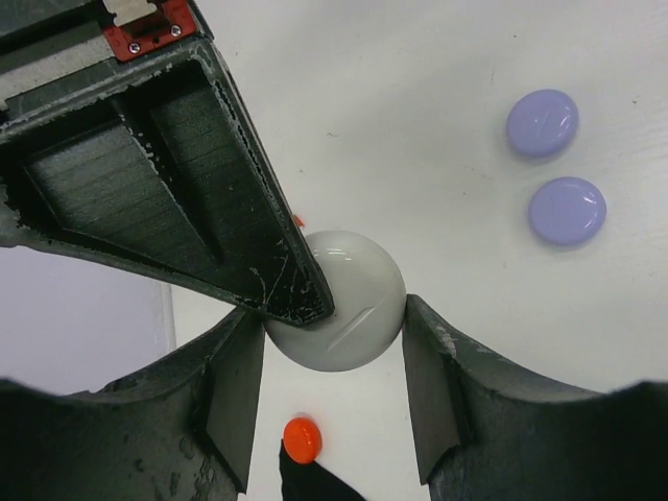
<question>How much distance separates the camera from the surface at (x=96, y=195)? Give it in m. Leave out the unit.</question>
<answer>0.099</answer>
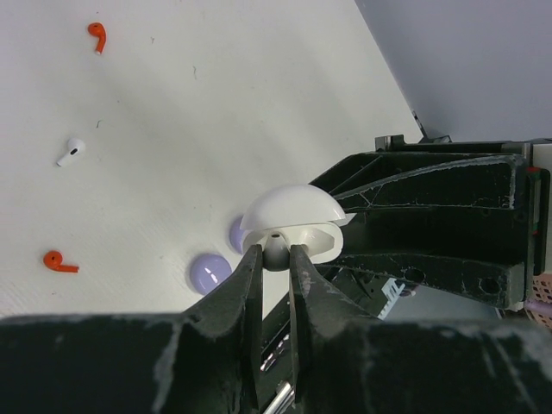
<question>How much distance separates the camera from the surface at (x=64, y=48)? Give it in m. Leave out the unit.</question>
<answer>0.347</answer>
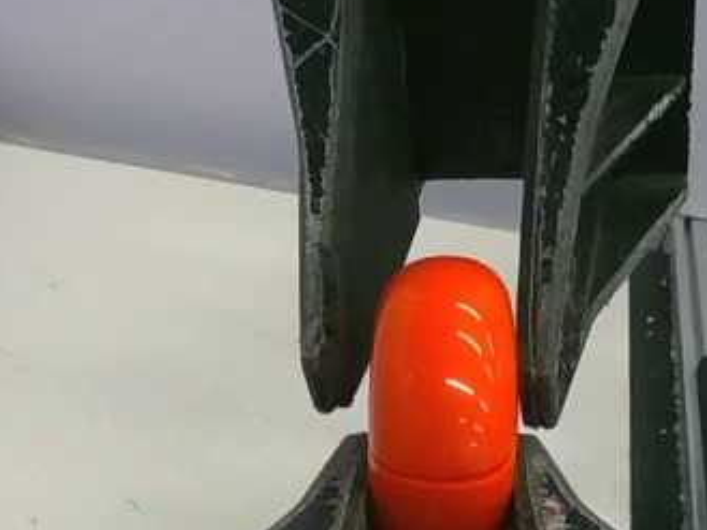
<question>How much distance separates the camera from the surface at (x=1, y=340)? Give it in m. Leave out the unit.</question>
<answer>0.637</answer>
